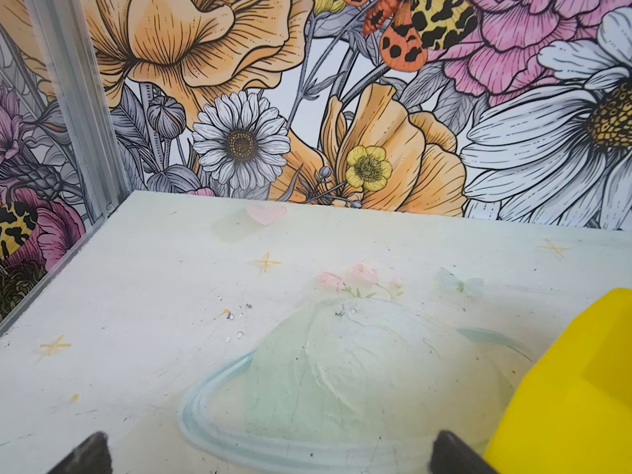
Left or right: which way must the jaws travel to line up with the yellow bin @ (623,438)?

right

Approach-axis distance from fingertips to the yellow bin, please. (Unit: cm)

8.1 centimetres

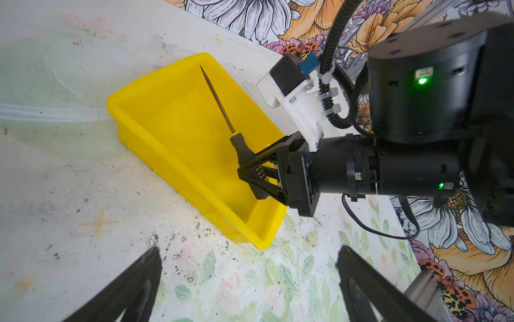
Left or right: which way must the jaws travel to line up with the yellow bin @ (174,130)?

left

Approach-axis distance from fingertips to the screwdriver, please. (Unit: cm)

16.6 centimetres

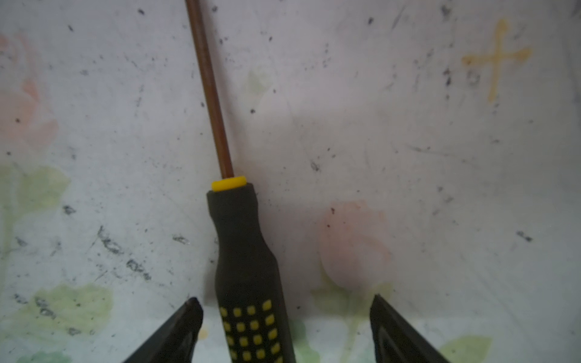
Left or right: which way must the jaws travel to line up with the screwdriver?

left

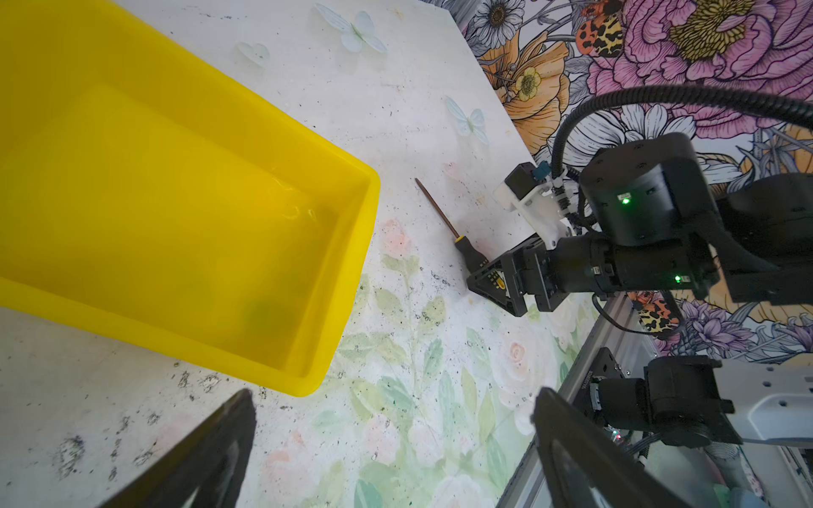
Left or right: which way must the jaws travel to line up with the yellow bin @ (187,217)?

left

